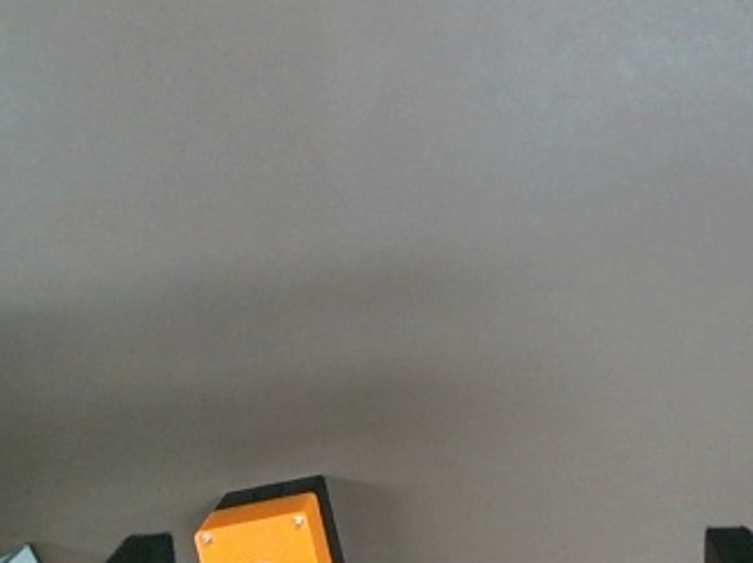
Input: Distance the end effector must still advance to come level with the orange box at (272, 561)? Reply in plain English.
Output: The forward distance from the fingertips along the approach axis to the orange box at (272, 561) is 0.369m.
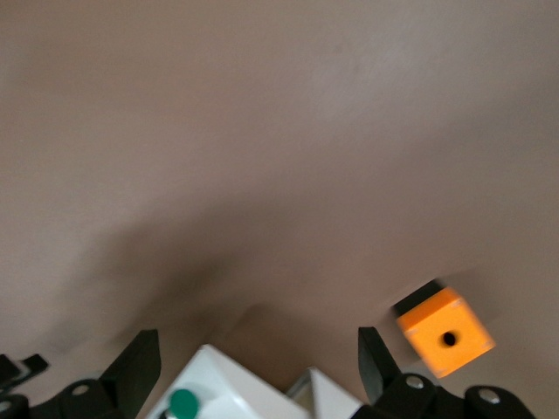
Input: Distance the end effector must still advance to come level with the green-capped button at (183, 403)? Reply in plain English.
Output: The forward distance from the fingertips along the approach axis to the green-capped button at (183, 403) is 0.193m.
